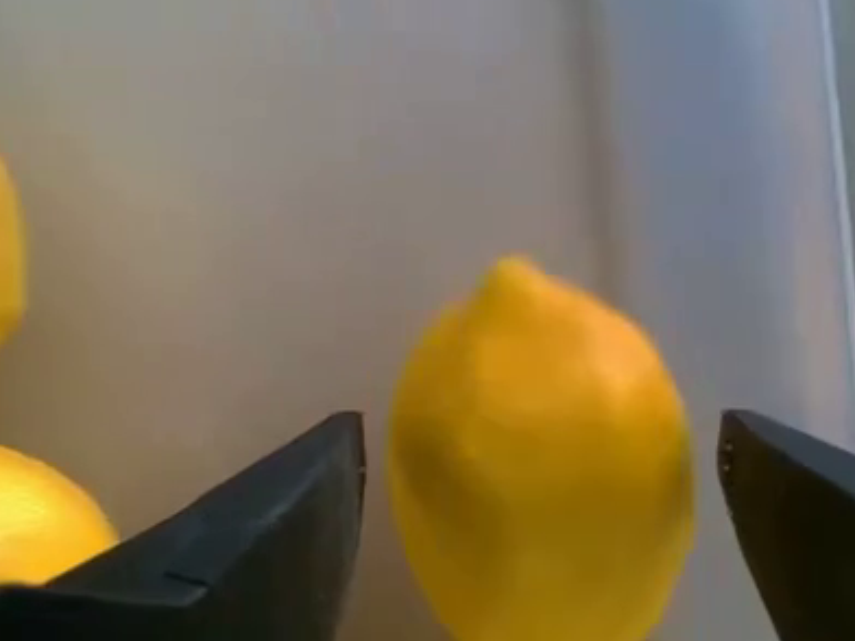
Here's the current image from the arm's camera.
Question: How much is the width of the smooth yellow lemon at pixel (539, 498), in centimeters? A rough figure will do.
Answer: 5 cm

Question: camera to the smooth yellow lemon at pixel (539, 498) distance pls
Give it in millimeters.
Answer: 100 mm

